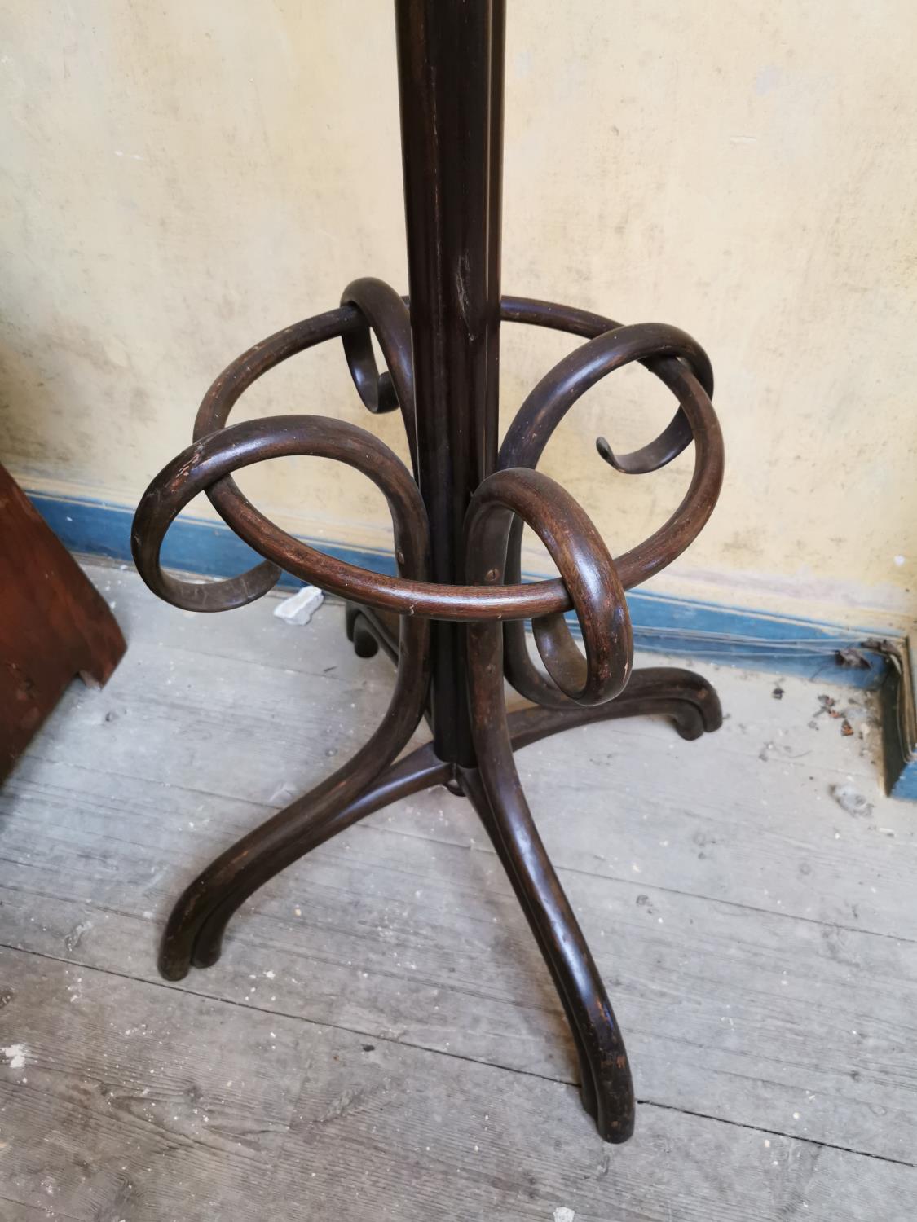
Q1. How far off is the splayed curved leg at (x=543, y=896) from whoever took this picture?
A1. 0.911 m.

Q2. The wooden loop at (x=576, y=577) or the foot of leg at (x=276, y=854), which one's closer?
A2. The wooden loop.

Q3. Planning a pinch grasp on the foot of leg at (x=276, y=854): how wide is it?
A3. 0.041 m.

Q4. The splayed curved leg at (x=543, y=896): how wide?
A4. 0.035 m.

